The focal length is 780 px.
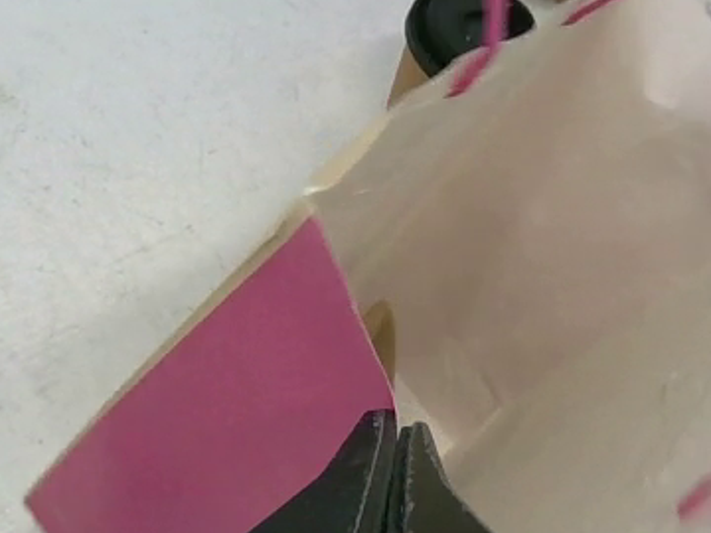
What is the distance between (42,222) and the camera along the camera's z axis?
451 mm

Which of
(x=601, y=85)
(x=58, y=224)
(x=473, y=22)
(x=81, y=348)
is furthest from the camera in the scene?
(x=473, y=22)

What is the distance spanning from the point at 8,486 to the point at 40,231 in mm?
142

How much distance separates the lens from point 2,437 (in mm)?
389

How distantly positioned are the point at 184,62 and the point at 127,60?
0.036 metres

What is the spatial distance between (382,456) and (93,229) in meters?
0.376

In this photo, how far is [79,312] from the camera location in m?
0.431

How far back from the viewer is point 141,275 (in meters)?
0.453

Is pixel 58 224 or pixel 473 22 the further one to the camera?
pixel 473 22

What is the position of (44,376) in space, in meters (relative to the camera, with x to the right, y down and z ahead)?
(-0.159, 0.057, 0.410)

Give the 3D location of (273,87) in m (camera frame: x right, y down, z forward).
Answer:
(-0.054, -0.119, 0.546)

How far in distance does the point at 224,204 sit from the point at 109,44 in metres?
0.132

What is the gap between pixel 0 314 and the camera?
41.9cm

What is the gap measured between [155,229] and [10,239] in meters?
0.076

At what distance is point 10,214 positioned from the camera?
44.8 cm

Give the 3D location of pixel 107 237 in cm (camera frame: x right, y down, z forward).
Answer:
(-14.0, -1.5, 45.8)

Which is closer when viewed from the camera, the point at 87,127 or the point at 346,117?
the point at 87,127

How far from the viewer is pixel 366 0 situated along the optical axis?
0.616 metres

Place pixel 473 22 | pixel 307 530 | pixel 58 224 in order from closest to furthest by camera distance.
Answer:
pixel 307 530 → pixel 58 224 → pixel 473 22

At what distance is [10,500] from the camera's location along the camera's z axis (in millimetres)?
376

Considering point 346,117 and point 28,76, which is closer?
point 28,76

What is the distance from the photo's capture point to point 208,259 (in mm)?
469

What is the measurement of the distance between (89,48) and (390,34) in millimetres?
216
